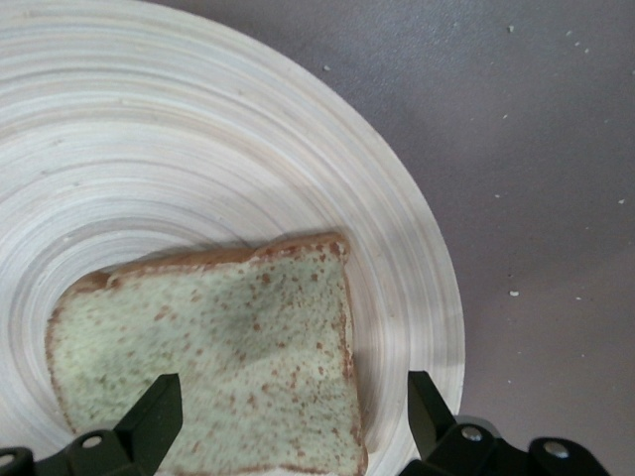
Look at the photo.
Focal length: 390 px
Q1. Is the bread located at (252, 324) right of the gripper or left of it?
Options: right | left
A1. left

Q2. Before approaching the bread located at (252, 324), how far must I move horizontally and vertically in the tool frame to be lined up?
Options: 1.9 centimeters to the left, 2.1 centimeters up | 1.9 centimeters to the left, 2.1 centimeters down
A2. 1.9 centimeters to the left, 2.1 centimeters up

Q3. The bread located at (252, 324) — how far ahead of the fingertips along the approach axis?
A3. 0.9 centimeters.

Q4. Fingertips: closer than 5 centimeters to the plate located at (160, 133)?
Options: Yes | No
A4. No

